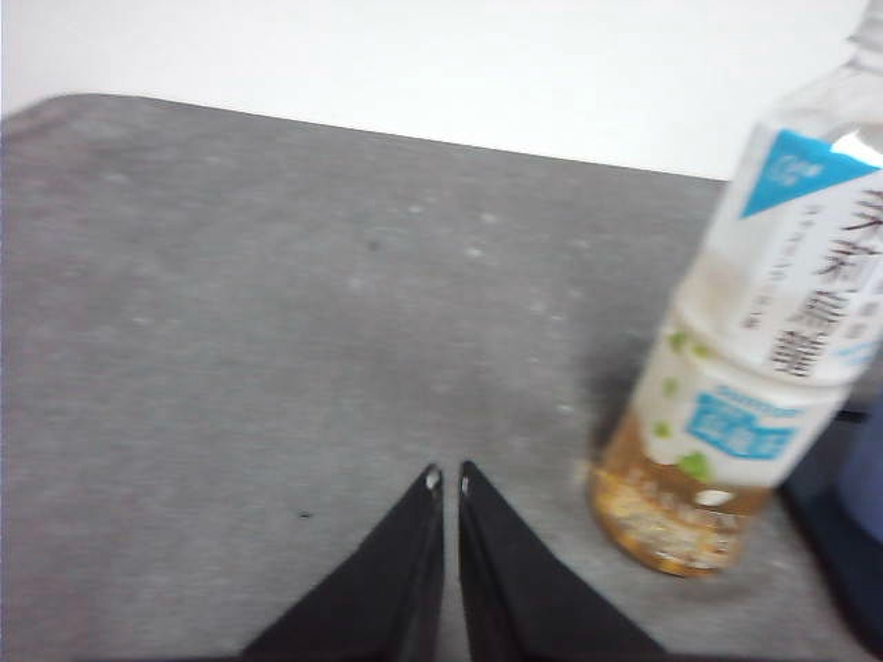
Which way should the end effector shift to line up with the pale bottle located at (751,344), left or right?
right
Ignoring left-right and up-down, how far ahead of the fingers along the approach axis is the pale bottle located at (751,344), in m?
0.079 m
